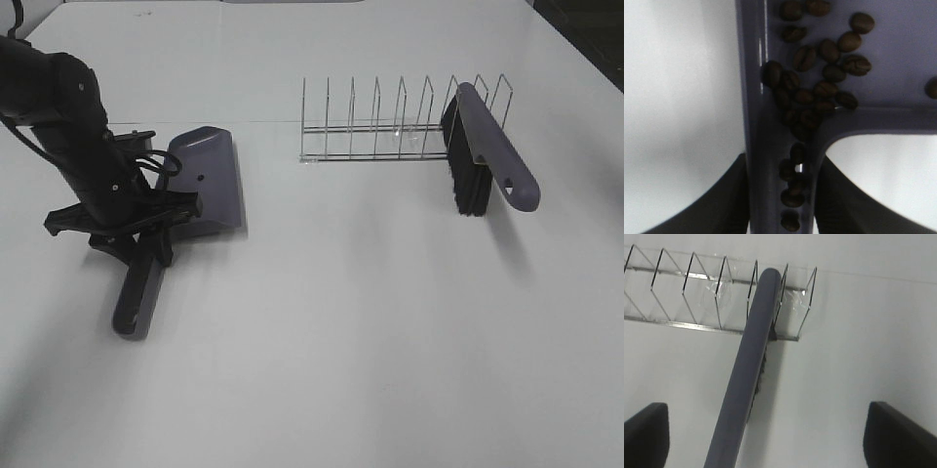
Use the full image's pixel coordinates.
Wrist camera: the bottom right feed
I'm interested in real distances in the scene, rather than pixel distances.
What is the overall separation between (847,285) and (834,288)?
1.5 centimetres

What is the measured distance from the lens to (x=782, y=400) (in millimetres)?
413

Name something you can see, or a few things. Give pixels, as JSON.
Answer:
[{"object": "brush", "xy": [748, 373]}]

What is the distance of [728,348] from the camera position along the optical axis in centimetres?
42.6

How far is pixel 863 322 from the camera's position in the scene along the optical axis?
1.444 ft

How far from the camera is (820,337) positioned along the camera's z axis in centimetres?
43.3

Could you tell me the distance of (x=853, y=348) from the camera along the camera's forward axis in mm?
432

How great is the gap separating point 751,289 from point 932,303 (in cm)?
20.5

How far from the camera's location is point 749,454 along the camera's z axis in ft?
1.307

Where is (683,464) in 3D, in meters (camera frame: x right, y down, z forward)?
(-0.099, 0.116, 0.397)

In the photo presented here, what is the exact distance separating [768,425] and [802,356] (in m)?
0.082

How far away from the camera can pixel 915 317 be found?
44.5 centimetres

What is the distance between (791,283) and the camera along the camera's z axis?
44.6 cm

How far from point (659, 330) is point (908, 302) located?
0.917 ft

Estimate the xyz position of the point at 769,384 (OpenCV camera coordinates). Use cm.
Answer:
(-1.1, 3.5, 41.7)
